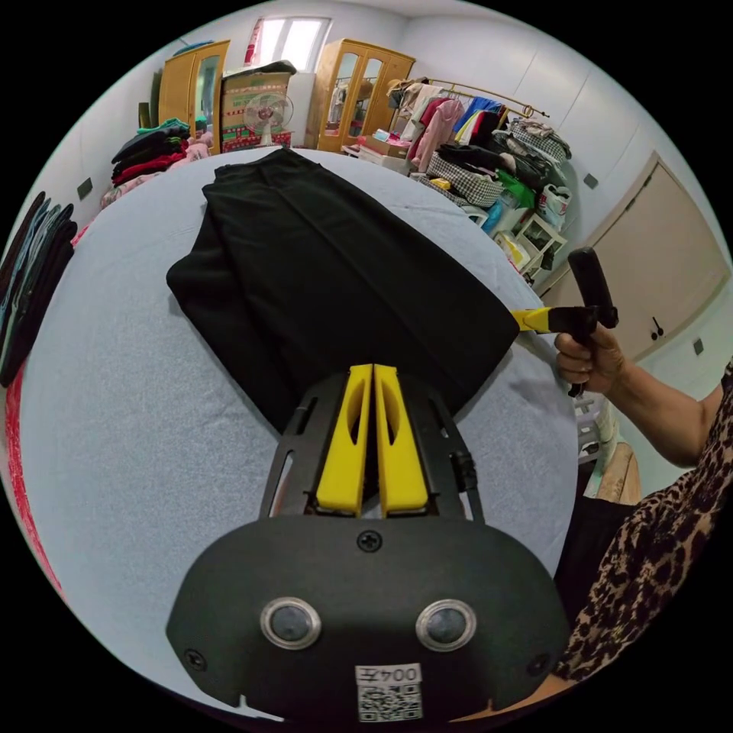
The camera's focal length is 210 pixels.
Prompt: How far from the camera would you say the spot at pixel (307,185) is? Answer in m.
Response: 0.267 m.

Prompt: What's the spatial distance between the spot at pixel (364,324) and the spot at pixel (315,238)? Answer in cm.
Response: 12.6 cm.

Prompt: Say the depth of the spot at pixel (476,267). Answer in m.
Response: 0.305 m.

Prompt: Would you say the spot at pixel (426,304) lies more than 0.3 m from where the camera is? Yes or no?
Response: No.

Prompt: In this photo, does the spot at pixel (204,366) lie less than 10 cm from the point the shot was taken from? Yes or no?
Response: No.

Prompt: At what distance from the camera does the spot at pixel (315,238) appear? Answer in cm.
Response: 20.7 cm.

